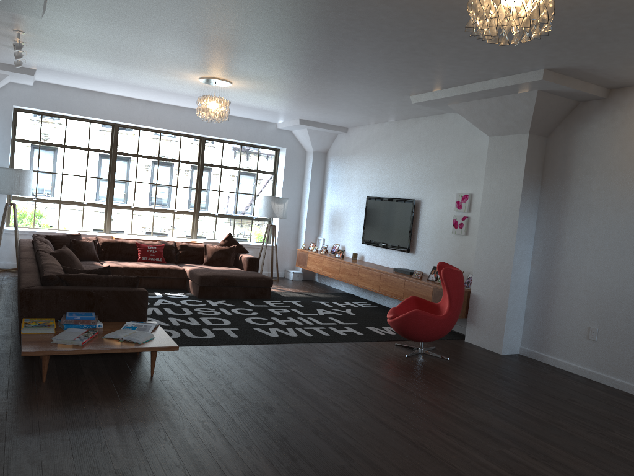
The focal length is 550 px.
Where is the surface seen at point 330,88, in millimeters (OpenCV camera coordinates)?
(170, -1906, 7029)

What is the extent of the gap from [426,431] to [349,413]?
0.57 meters

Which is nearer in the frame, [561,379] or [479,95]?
[561,379]

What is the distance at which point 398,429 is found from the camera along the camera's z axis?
3813 mm

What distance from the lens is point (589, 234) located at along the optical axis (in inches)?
228

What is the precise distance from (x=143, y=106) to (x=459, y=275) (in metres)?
6.36

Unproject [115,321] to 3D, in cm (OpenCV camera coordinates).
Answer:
(-181, 75, 493)

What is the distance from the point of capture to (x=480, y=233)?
674 cm

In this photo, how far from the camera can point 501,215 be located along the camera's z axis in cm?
646

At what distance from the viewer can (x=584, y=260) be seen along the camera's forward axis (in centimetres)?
582

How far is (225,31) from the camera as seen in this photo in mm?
5063

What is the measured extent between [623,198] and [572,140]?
2.98 feet

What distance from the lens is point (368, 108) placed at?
8.12 meters

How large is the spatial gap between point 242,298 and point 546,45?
530 centimetres

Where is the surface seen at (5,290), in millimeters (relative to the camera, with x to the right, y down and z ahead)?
(-3984, 678, 7030)

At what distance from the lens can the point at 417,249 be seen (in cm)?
824

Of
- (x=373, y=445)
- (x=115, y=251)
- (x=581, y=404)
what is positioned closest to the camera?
(x=373, y=445)

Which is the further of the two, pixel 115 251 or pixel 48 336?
pixel 115 251

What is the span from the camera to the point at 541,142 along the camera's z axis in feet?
20.7

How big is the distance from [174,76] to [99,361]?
4.12 metres

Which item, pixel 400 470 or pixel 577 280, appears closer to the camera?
pixel 400 470

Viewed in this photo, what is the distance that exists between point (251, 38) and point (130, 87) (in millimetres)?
3953

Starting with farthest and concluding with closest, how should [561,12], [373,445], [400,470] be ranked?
1. [561,12]
2. [373,445]
3. [400,470]
